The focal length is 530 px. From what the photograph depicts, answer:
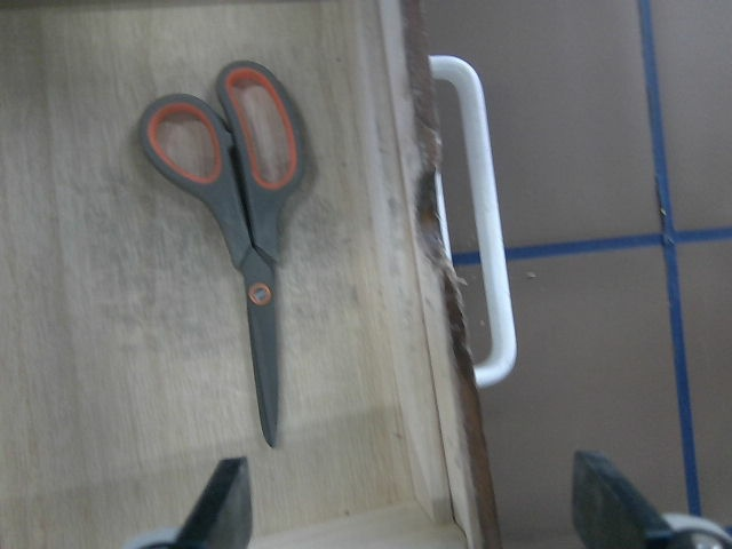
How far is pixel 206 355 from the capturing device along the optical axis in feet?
0.892

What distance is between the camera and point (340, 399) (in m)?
0.283

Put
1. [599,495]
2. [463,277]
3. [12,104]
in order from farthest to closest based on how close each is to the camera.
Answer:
[463,277] → [12,104] → [599,495]

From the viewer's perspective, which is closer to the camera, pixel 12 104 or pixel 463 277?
pixel 12 104

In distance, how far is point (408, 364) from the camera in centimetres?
27.1

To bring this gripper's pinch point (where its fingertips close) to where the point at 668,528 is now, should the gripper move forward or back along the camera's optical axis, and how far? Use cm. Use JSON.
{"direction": "back", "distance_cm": 5.0}

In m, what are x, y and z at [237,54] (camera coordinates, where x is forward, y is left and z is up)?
(0.277, 0.068, 0.116)

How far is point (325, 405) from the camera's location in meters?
0.282

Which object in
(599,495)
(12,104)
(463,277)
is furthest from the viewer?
(463,277)

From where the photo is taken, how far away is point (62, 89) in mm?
260

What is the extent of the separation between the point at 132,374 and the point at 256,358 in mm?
62

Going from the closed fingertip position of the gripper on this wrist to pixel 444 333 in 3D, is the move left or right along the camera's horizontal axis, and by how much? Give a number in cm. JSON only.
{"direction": "right", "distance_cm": 2.1}

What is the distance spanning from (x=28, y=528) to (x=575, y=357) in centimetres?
36.5

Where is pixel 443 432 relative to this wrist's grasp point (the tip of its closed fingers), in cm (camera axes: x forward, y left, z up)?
(8.9, -2.3, -1.6)

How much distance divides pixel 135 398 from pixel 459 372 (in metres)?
0.161

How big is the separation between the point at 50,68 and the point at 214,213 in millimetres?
106

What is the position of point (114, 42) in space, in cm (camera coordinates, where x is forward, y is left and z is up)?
(26.5, 12.7, 11.7)

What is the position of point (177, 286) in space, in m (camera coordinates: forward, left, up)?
(0.270, 0.096, -0.005)

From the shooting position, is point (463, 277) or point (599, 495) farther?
point (463, 277)

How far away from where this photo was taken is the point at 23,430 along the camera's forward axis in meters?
0.256

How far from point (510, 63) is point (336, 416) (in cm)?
29.6

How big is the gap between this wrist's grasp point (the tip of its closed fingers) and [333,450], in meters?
0.129

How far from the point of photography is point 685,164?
0.414 m

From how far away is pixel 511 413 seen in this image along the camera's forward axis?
16.01 inches

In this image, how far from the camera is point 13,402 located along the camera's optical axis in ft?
0.836

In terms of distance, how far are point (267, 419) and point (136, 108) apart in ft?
0.561

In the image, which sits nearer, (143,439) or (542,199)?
(143,439)
